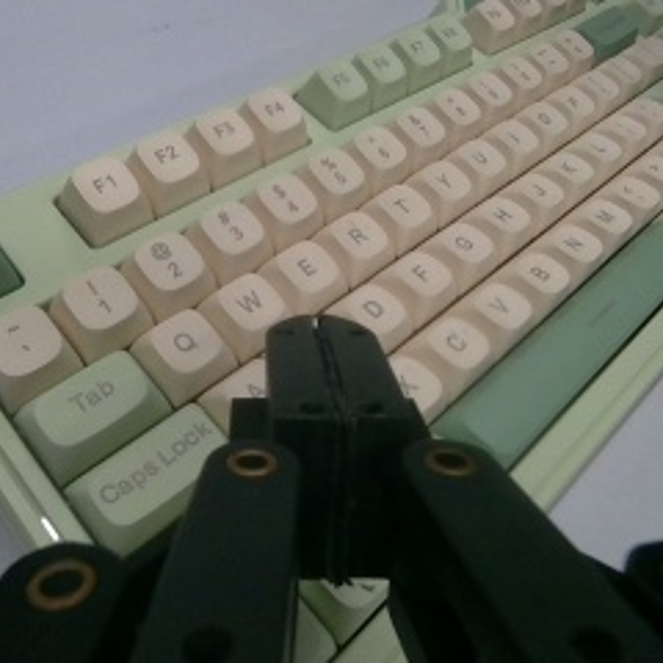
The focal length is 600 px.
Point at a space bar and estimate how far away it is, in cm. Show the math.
Pixel: (509, 407)
Edge pixels: (554, 314), (603, 366)
Apparent size = √((603 - 554)² + (366 - 314)²) = 71 px
Actual size ≈ 1.7 cm
Depth = focal length × actual size / apparent size = 600 × 1.7 / 71 = 14.4 cm
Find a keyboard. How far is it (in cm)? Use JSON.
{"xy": [509, 189], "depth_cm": 18.2}
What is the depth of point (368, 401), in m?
0.08
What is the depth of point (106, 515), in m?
0.11
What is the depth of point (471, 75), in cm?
21.6
